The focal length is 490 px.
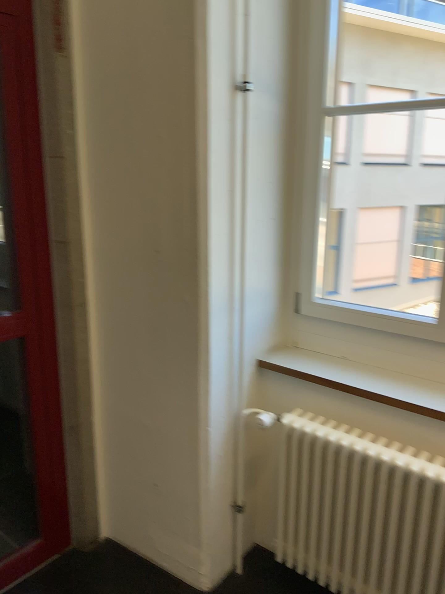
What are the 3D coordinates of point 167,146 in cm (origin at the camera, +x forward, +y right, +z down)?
(160, -18, -47)

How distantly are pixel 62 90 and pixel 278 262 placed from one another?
1043 mm

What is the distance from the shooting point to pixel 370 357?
190 centimetres

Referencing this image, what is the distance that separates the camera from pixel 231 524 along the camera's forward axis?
2.12 m

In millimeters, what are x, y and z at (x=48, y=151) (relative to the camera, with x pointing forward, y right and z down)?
(1802, -631, -509)

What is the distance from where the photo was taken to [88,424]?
2.08m

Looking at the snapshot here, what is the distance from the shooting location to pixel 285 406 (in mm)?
1937

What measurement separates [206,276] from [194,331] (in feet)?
0.65

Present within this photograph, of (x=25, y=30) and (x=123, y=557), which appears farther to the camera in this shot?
(x=123, y=557)

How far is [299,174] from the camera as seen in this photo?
6.43 ft

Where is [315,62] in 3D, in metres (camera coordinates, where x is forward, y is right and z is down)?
(1.84, 0.35, -0.85)

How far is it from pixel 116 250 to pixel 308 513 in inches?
46.7

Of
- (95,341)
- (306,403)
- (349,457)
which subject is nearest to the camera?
(349,457)

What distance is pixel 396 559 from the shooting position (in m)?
1.59

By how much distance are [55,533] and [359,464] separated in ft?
4.40

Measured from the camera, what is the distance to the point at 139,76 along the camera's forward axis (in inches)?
63.9

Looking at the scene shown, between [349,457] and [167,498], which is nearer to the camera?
[349,457]

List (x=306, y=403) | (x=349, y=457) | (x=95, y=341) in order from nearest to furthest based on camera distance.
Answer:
(x=349, y=457) → (x=306, y=403) → (x=95, y=341)

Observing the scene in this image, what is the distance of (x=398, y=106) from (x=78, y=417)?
170cm

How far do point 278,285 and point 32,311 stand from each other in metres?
0.99

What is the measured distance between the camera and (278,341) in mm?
2143

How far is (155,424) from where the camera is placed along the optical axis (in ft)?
6.22
